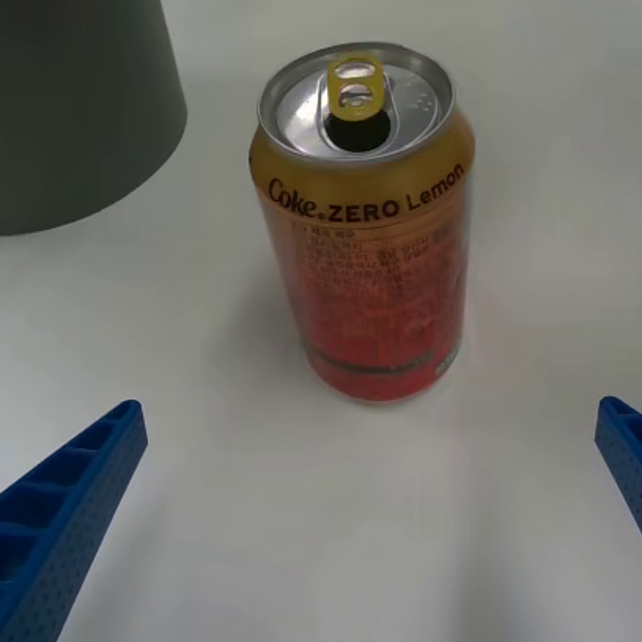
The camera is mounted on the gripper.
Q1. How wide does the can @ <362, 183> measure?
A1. 6.1 centimetres

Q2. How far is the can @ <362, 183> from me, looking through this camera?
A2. 15.8 centimetres

